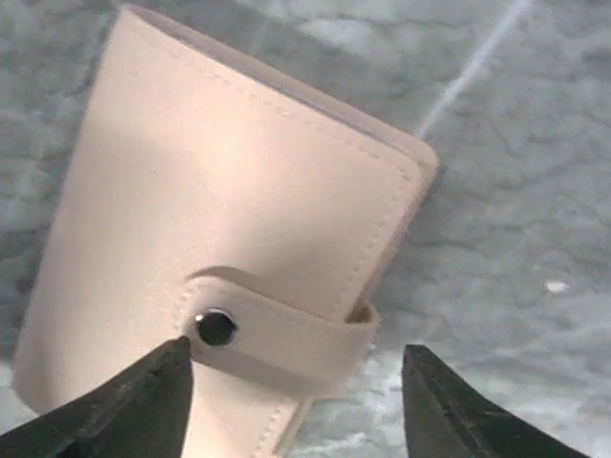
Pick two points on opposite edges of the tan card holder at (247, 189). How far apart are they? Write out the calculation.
Actual span ≈ 8.4 cm
Edges: (59, 204), (369, 345)
Apparent span = √((369 - 59)² + (345 - 204)²) = 341 px
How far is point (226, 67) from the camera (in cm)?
14.4
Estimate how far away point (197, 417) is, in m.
0.161
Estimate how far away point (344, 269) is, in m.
0.147
